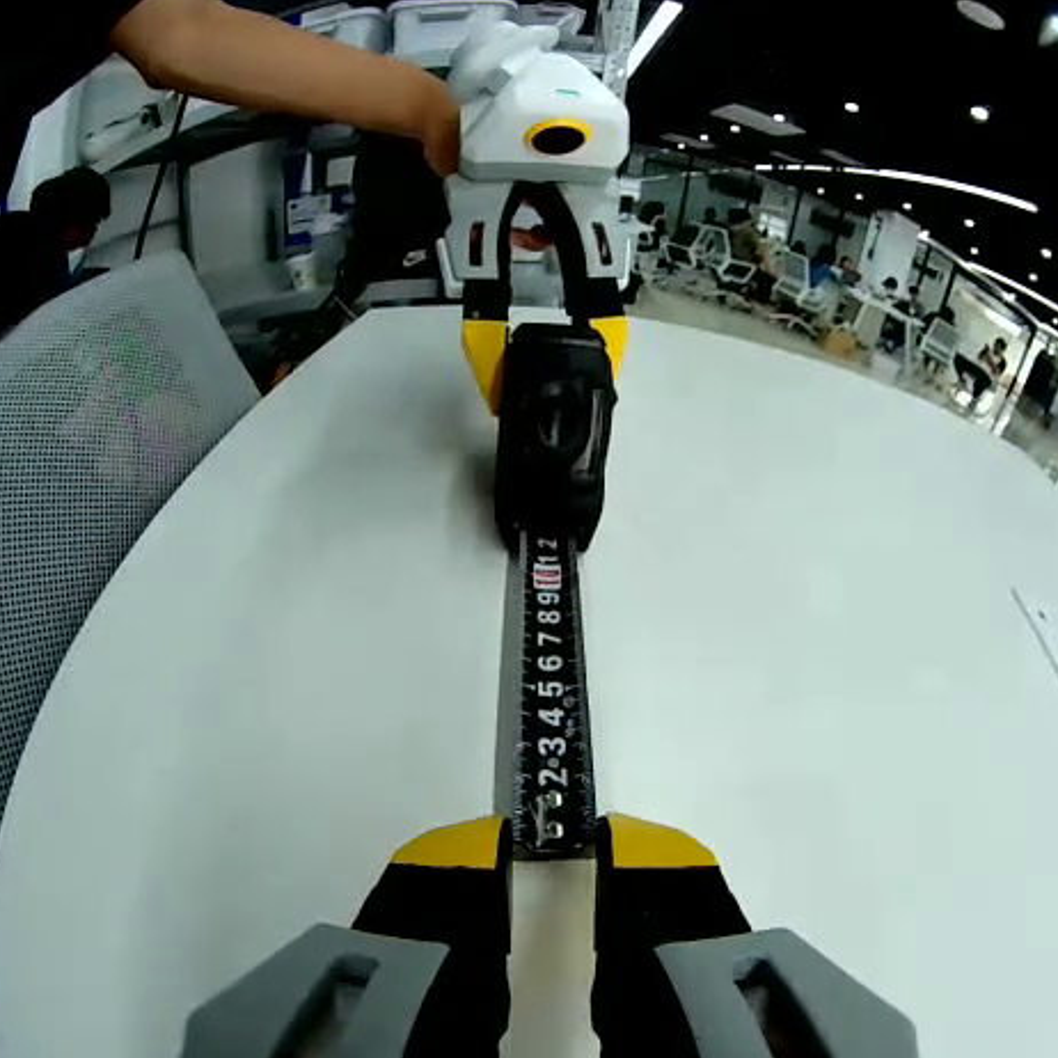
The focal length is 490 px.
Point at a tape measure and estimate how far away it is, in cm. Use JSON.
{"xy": [553, 798], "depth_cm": 12.4}
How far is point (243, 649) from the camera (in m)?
0.156
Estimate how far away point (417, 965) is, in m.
0.046
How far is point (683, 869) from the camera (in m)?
0.075
